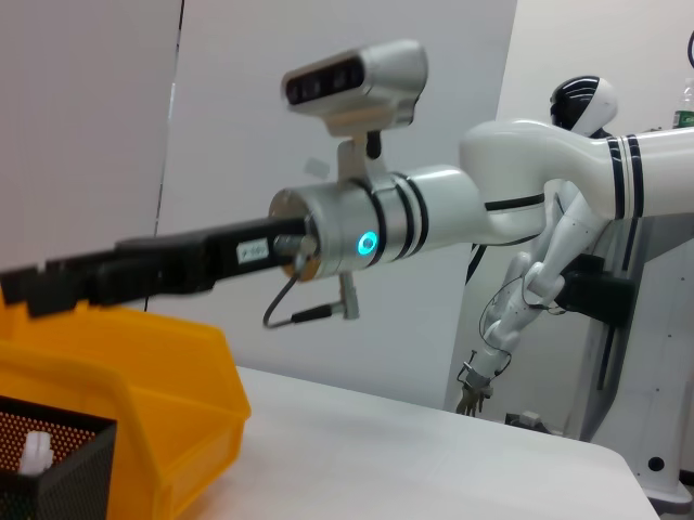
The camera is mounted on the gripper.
- If you stretched a string from the spot at pixel (686, 472) straight to the spot at pixel (681, 287), how long would it be?
- 121.3cm
- Depth estimate for the spot at pixel (196, 369), please.
- 51.6cm
- What distance separates the spot at pixel (686, 472) from the camera?
- 269.6cm
- Tell me whether the spot at pixel (566, 89) is closer to the camera than the spot at pixel (75, 381).
- No
- depth check: the spot at pixel (330, 424) vs the spot at pixel (681, 287), which is farther
- The spot at pixel (681, 287)
- Measure the straight-line distance from the spot at pixel (330, 424) to the spot at pixel (319, 445).
- 6.0cm
- Tell me the distance between the camera and the spot at pixel (319, 445).
- 62.5cm
